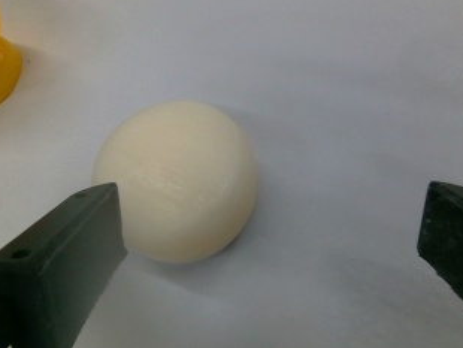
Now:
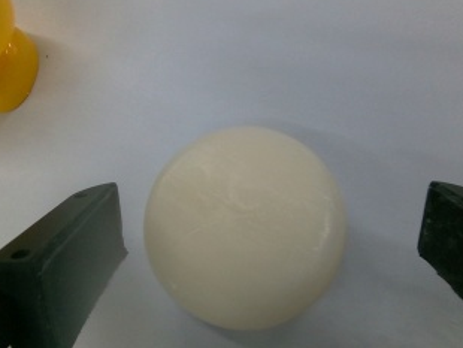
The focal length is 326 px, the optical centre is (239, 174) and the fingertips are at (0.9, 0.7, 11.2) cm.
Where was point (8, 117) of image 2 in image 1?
out of view
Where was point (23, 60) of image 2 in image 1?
[7, 62]
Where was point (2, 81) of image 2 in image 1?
out of view
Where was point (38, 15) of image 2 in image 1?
[21, 28]
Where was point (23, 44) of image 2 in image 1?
[8, 50]
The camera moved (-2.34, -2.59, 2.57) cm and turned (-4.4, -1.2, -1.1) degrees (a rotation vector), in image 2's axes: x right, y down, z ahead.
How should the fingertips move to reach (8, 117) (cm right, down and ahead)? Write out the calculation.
Same point in image 1: out of view, so can't triangulate
Estimated depth ≈ 17.0 cm
Right of the camera ≈ -12.2 cm
Down from the camera ≈ -3.0 cm
From the fingertips = (right, down, depth) - fingertips = (-12.2, -3.0, 17.0) - (0.9, 0.7, 11.2) = (-13.1, -3.7, 5.8) cm
Between the fingers? no
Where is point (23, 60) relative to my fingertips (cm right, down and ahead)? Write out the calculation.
Same point in image 1: (7, 62)
Lens distortion: small
Corrected for the turn = (7, 62) rotated by (4.4, 1.2, 1.1) degrees = (13, 31)
Shift in y = 31 - 60 = -29 px
Pixels from centre = 31 - 174 = -143 px
Depth = (focal length · move down - pixels from centre · move ahead) / shift = (326 · (-2.59) - (-143) · 2.57) / (-29) = (-844.34 - (-367.51)) / (-29) = -476.83 / (-29) = 16.4 cm
Right of the camera = (x - centre x) · depth / focal length = (23 - 239) · 16.4 / 326 = -10.9 cm
Down from the camera = (y - centre y) · depth / focal length = (60 - 174) · 16.4 / 326 = -5.7 cm
From the fingertips = (right, down, depth) - fingertips = (-10.9, -5.7, 16.4) - (0.9, 0.7, 11.2) = (-11.8, -6.4, 5.2) cm
Between the fingers? no
